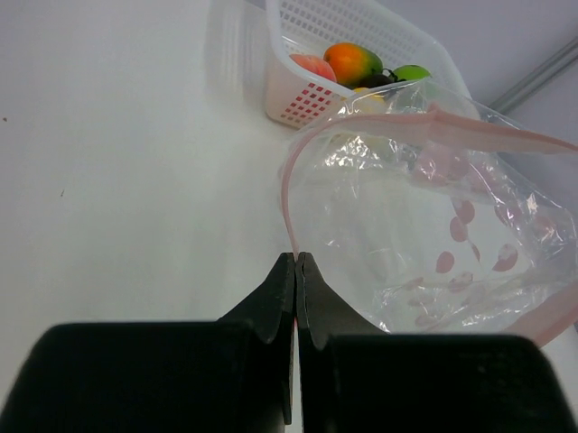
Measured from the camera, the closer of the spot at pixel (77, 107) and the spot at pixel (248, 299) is the spot at pixel (248, 299).
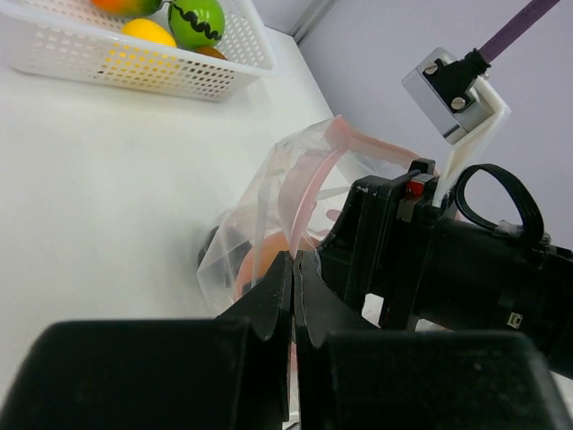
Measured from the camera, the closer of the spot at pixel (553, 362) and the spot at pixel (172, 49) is the spot at pixel (553, 362).
